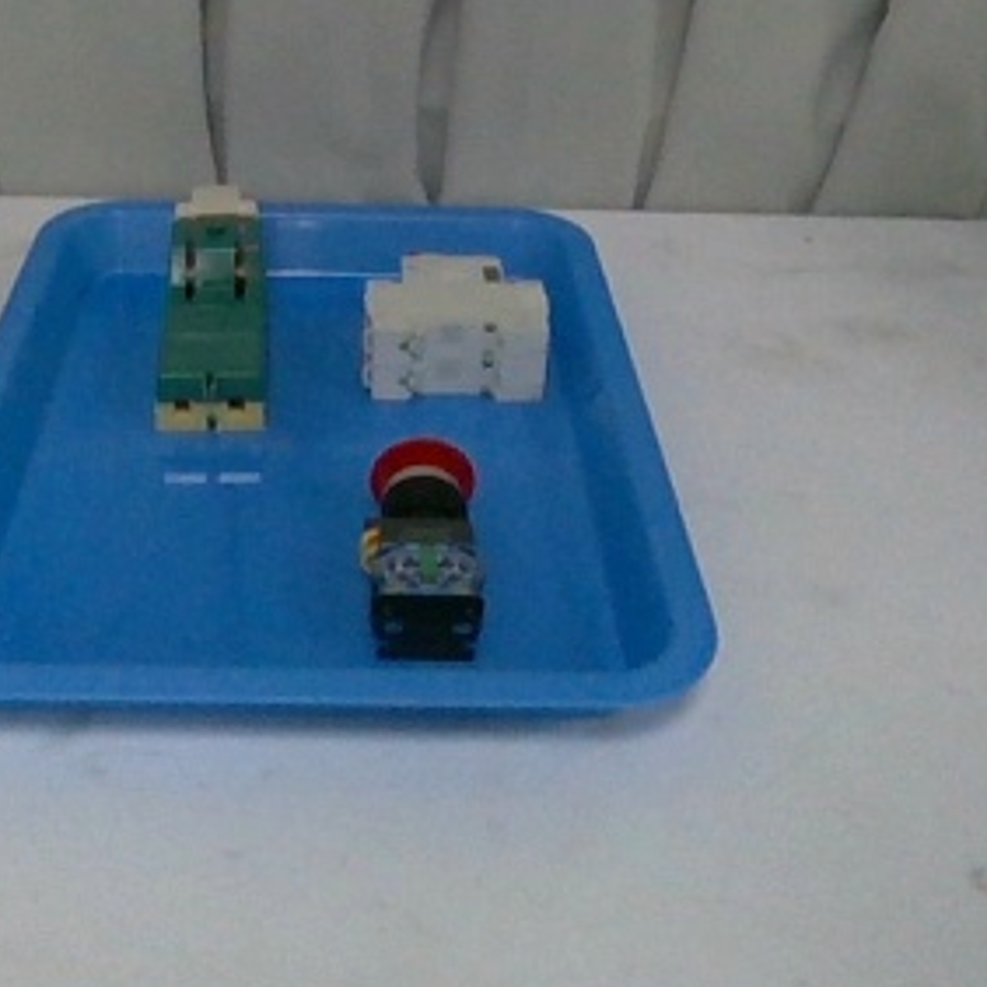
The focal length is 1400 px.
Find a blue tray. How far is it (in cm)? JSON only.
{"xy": [92, 558], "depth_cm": 50.7}
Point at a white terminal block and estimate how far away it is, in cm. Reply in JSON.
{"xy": [453, 323], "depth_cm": 58.1}
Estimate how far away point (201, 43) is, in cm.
69.7
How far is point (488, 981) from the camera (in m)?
0.366
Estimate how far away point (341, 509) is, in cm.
53.3
